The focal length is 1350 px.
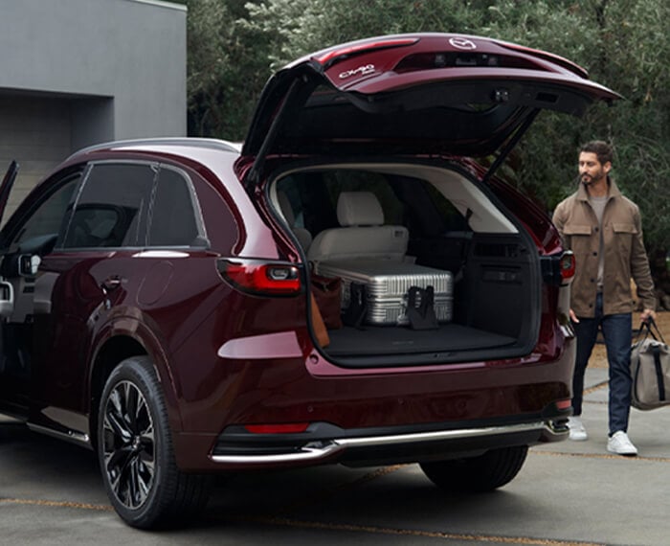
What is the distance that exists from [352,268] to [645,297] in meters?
2.40

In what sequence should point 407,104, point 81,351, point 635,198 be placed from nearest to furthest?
1. point 407,104
2. point 81,351
3. point 635,198

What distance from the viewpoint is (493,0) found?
1644 centimetres

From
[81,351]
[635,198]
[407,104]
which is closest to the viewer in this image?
[407,104]

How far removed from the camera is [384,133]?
6.34 metres

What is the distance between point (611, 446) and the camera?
8055mm

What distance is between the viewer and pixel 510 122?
661cm

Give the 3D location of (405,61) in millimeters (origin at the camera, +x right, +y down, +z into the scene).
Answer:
(284, -852, 5465)

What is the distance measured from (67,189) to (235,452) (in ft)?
8.40

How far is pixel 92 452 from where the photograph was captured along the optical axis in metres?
8.17

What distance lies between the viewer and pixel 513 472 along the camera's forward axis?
6832 mm

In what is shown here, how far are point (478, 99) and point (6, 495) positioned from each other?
315cm

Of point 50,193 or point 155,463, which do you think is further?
point 50,193

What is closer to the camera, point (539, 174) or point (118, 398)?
point (118, 398)

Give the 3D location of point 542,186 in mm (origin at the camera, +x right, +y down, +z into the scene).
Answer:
(2400, -1003, 15680)

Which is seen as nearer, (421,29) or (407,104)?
(407,104)

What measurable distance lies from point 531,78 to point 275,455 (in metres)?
1.90

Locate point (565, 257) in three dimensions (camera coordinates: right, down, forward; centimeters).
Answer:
(108, -7, 636)

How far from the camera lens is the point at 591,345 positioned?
826 centimetres

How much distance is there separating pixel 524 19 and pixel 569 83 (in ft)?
30.8

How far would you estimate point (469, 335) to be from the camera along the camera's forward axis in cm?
632

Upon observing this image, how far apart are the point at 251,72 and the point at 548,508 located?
889 inches

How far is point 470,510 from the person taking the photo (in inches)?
258
